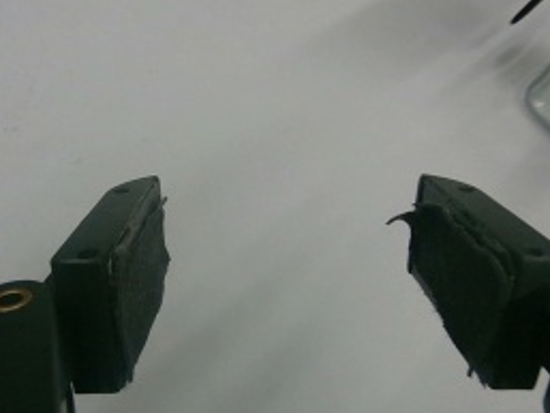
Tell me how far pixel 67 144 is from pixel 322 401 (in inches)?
5.76

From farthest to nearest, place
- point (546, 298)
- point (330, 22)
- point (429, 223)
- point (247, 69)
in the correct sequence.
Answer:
1. point (330, 22)
2. point (247, 69)
3. point (429, 223)
4. point (546, 298)

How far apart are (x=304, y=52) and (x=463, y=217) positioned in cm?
18.4

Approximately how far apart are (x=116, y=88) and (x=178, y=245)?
84 mm

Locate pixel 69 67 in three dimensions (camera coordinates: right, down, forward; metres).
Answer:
(-0.096, -0.065, 0.215)

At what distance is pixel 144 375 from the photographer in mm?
158

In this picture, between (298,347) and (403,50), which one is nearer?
(298,347)

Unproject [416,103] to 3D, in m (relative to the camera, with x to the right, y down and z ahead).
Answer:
(0.075, -0.055, 0.252)

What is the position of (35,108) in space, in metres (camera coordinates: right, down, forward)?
(-0.105, -0.043, 0.201)

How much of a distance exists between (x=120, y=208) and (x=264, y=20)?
199mm

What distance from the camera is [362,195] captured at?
0.216m

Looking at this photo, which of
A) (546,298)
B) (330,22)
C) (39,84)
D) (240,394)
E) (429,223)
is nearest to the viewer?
(546,298)

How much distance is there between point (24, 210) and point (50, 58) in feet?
0.266

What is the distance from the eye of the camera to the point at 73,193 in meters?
0.185

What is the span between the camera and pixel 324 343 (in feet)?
0.584

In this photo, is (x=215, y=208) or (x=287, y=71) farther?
(x=287, y=71)

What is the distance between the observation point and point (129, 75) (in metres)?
0.220

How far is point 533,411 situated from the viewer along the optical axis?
183 mm

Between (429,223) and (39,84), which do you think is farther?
(39,84)

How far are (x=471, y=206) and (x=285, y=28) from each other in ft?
0.641

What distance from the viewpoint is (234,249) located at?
0.620 feet

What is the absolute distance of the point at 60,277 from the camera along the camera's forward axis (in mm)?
72

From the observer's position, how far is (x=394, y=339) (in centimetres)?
18.5
